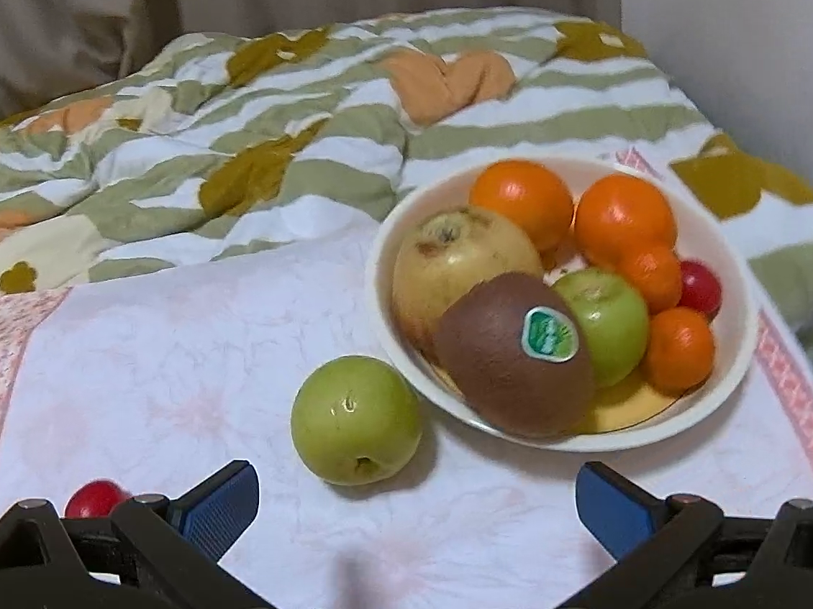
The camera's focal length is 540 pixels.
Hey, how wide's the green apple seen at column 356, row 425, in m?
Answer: 0.053 metres
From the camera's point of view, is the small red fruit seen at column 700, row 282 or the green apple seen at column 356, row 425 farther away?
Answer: The small red fruit
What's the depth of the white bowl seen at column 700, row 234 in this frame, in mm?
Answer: 271 millimetres
